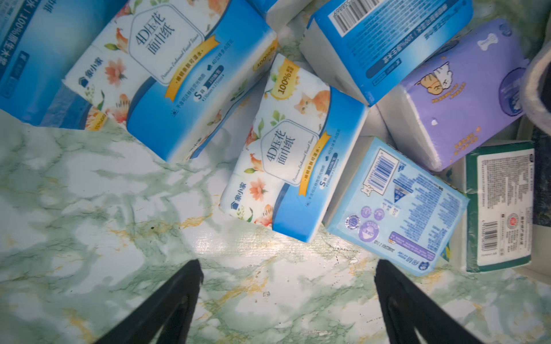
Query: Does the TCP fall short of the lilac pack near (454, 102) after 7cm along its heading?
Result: Yes
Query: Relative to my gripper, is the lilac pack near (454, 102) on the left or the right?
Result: Hmm, right.
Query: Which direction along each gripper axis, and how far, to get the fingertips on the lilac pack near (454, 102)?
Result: Move 16.4cm right, 5.2cm up and 12.8cm forward.
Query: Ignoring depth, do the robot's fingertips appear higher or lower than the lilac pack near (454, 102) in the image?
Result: The robot's fingertips are lower in the image.
